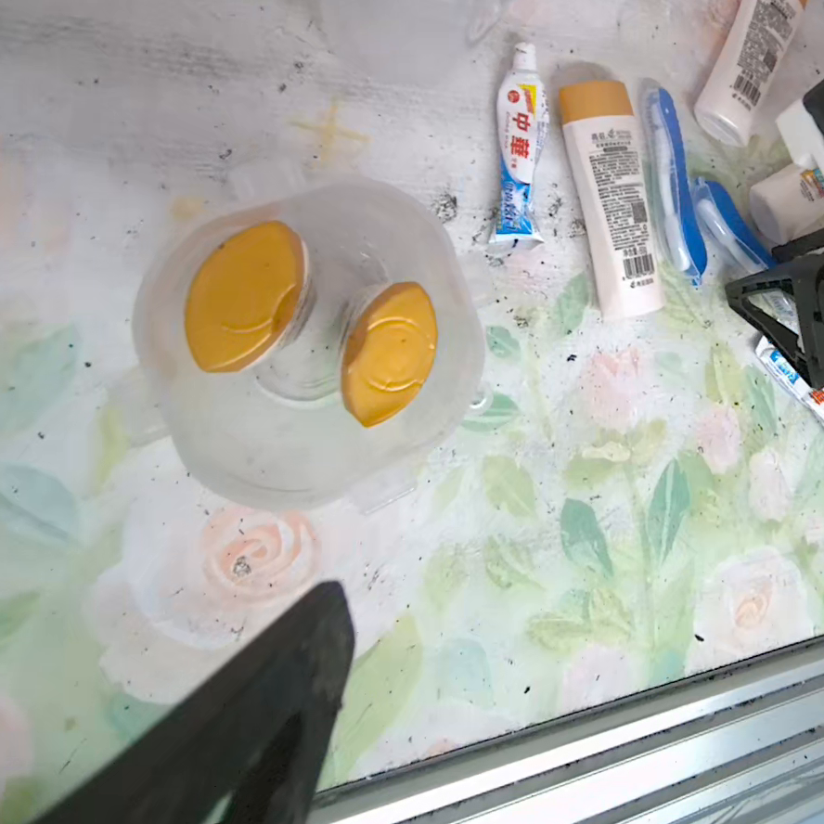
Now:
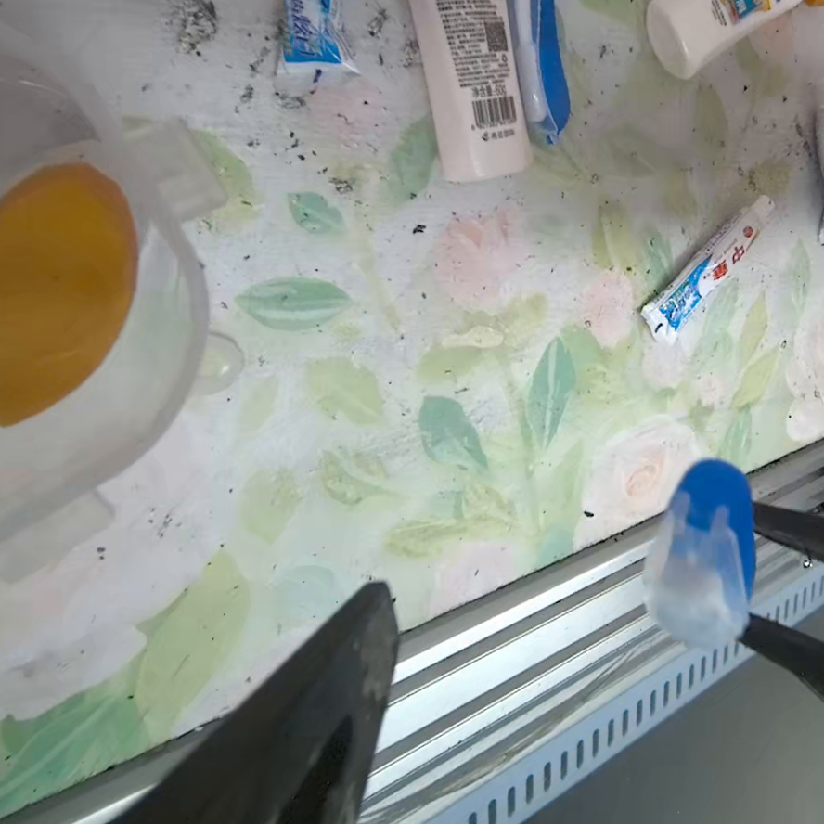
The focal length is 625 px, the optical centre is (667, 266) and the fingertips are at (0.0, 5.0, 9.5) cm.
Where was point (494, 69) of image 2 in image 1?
[638, 235]
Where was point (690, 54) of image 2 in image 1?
[784, 224]
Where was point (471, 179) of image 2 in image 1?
[616, 319]
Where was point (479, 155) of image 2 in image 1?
[627, 298]
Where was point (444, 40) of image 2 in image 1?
[603, 217]
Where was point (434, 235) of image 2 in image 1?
[582, 363]
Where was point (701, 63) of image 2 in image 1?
[793, 231]
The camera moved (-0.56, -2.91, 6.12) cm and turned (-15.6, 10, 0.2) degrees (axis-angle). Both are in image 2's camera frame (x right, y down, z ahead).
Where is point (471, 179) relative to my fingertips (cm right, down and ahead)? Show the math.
In image 1: (616, 319)
Lens distortion: small, but non-square pixels can throw off triangulation
Depth by eye ≈ 24.9 cm
Right of the camera ≈ -7.8 cm
Down from the camera ≈ -3.3 cm
Offset = (right, down, depth) - fingertips = (-7.8, -3.3, 24.9) - (0.0, 5.0, 9.5) = (-7.8, -8.3, 15.4) cm
If I closed now, would that point be between the fingertips? no
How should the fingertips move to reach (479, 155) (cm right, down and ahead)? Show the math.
In image 1: (627, 298)
Lens distortion: small, but non-square pixels can throw off triangulation
Depth by eye ≈ 24.5 cm
Right of the camera ≈ -7.4 cm
Down from the camera ≈ -4.1 cm
Offset = (right, down, depth) - fingertips = (-7.4, -4.1, 24.5) - (0.0, 5.0, 9.5) = (-7.4, -9.1, 15.0) cm
If I closed now, would that point be between the fingertips? no
